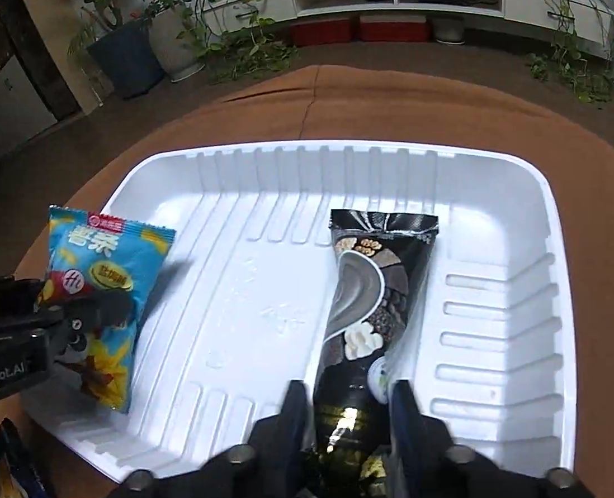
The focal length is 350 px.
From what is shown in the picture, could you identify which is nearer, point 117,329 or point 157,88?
point 117,329

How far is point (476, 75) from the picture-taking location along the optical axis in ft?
4.21

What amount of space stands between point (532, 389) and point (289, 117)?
11.18 inches

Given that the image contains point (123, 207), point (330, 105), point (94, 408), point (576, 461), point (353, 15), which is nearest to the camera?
point (576, 461)

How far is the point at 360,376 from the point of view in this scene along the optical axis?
10.9cm

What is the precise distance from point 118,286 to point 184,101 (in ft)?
6.27

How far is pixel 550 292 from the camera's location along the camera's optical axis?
0.390 ft

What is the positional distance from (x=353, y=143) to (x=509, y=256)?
0.11 m

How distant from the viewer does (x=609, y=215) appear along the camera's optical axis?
0.17 m

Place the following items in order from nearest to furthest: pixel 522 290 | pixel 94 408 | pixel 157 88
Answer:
pixel 522 290
pixel 94 408
pixel 157 88

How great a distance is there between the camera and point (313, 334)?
16.5 cm

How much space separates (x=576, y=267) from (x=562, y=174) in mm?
87

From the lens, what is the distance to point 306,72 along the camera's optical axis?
0.33m

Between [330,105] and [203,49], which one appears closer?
[330,105]

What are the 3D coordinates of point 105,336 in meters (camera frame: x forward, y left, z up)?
(0.170, 0.118, -0.046)

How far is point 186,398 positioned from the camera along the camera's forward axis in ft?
0.52

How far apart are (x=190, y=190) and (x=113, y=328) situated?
4.89 inches

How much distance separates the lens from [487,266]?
0.17 m

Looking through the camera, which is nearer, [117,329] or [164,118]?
[117,329]

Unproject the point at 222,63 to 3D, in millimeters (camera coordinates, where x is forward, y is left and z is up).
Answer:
(1897, 550, 1180)

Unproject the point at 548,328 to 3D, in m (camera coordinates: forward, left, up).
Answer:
(0.112, -0.098, -0.029)

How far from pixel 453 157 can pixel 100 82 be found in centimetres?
311.5

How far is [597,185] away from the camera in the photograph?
184mm
